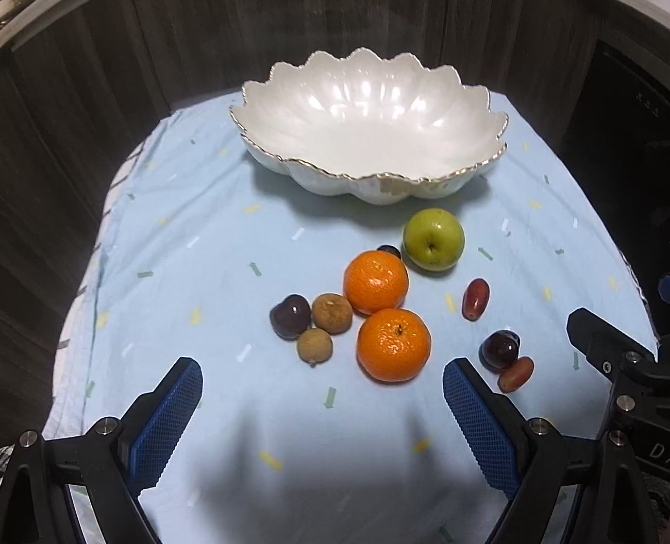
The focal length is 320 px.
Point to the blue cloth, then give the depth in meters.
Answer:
[203, 284], 0.241 meters

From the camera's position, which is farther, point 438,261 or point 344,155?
point 344,155

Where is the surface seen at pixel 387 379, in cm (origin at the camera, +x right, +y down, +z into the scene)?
(3.3, 6.6, 18.4)

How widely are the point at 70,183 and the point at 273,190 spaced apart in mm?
785

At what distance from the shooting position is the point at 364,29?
0.476m

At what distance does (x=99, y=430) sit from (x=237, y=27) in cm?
64.0

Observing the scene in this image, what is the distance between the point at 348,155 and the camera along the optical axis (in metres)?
0.324

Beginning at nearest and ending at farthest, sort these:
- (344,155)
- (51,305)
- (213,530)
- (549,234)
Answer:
(213,530) → (549,234) → (344,155) → (51,305)

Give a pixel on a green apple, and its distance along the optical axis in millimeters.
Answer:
(433,239), 221 millimeters

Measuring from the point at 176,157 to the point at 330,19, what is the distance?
0.398m

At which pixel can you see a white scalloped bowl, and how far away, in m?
[429,180], 0.226 m

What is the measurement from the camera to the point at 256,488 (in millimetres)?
157

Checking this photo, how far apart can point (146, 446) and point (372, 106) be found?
422 mm

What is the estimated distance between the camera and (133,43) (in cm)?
40.3

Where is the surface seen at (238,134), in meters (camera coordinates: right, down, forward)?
(-0.119, -0.173, 0.358)

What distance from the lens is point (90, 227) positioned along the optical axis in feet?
2.463

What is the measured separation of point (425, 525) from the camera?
14.1cm

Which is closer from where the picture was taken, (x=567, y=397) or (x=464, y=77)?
(x=567, y=397)

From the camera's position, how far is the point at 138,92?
0.501m

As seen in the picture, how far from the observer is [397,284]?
0.209 meters
